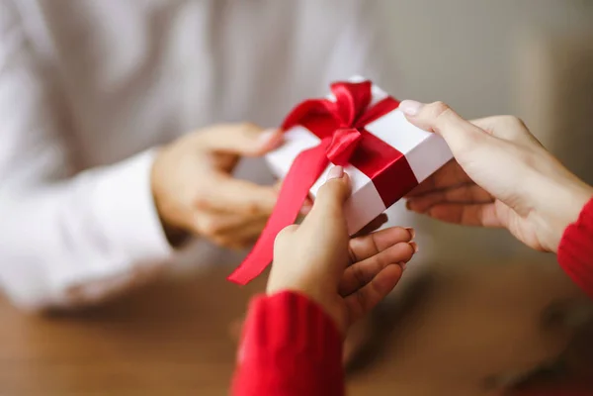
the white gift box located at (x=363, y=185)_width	0.100 metres
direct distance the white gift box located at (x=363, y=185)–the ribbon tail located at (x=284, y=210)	0.051 metres
